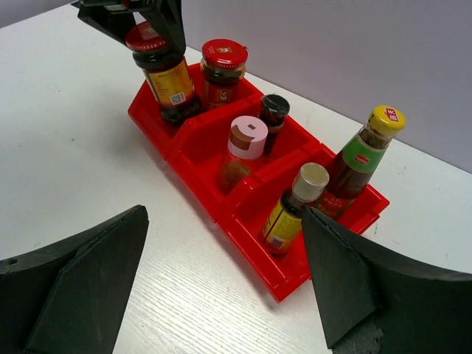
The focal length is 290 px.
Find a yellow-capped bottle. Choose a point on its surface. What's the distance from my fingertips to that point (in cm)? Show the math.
Where the fingertips would meet: at (223, 213), depth ≈ 14.9 cm
Yellow-capped bottle: at (351, 169), depth ≈ 31.5 cm
Forward = object depth - fingertip depth = 31.5 - 14.9 = 16.6 cm
Right of the fingertips ≈ 13.2 cm
Down from the fingertips ≈ -2.9 cm
Straight-line distance = √(forward² + right² + down²) = √(16.6² + 13.2² + (-2.9)²) = 21.4 cm
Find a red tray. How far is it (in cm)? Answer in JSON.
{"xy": [194, 149], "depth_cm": 41.4}
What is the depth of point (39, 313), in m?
0.068
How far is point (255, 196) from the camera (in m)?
0.355
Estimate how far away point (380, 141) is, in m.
0.283
